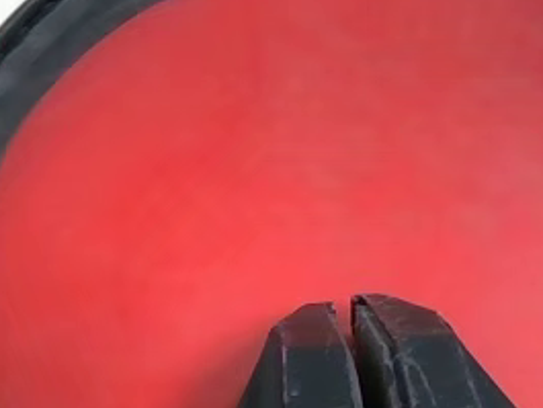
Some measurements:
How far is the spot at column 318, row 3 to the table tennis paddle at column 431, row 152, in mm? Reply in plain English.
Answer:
The distance is about 40 millimetres.
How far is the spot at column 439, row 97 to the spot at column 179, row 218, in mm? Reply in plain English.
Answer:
The distance is about 53 millimetres.
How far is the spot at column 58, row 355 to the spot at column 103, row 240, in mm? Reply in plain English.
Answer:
The distance is about 19 millimetres.
